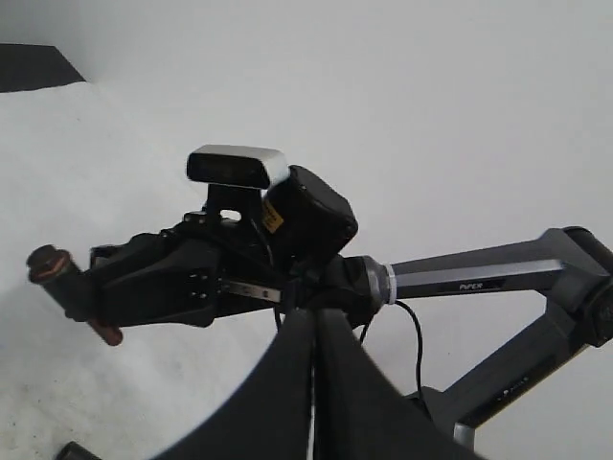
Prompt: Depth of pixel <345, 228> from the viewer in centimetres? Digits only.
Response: 33.1

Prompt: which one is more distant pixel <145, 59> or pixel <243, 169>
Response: pixel <145, 59>

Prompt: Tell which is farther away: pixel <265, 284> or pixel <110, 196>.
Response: pixel <110, 196>

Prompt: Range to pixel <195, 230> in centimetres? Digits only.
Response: 31.4

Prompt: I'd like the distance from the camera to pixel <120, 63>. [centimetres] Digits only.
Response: 70.3

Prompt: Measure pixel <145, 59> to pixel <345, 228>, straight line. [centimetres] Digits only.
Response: 50.5

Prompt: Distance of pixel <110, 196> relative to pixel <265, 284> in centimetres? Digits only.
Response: 38.3

